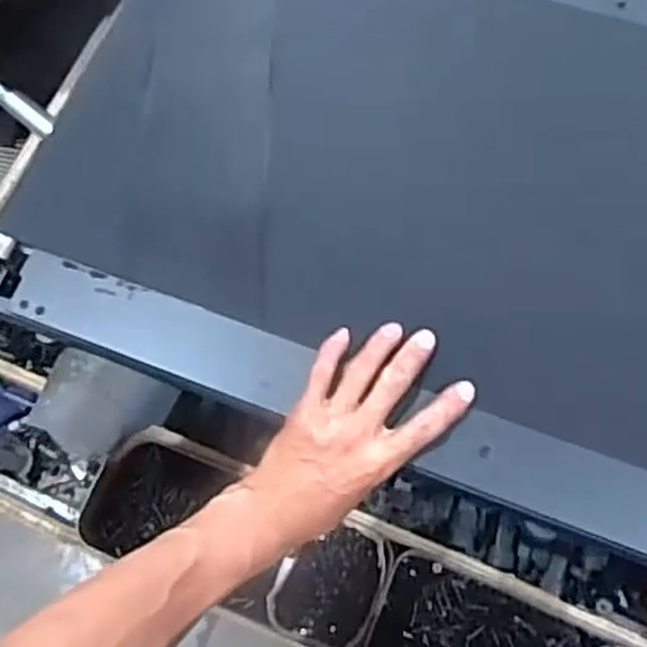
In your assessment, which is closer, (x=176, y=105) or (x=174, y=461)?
(x=176, y=105)

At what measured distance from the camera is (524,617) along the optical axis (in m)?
0.854

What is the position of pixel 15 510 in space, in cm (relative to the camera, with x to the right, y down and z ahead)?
(-34.0, 20.5, 89.6)

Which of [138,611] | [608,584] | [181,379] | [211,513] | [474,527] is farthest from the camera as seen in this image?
[608,584]

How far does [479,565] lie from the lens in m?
0.822

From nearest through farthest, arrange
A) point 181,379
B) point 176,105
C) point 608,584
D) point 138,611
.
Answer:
point 138,611, point 181,379, point 176,105, point 608,584

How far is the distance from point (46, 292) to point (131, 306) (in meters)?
0.072

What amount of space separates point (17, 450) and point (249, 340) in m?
0.462

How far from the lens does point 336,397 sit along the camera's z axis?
579 millimetres

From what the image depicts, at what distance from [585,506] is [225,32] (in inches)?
19.41

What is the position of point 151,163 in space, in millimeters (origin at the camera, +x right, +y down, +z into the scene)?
(-150, -139, 685)

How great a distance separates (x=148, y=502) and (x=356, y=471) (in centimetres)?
40.0

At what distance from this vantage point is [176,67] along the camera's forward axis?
2.286 feet

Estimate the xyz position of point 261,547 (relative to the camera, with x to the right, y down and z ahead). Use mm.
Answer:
(-43, 151, 555)

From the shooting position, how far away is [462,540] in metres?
0.812

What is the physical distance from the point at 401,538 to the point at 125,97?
504mm

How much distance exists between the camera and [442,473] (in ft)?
1.954

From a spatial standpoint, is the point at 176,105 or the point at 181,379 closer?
the point at 181,379

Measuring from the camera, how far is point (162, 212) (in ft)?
2.213

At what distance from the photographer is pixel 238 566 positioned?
537 mm

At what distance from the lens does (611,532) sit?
0.584 metres

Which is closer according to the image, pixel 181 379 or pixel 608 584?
pixel 181 379

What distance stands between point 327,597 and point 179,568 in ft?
1.231
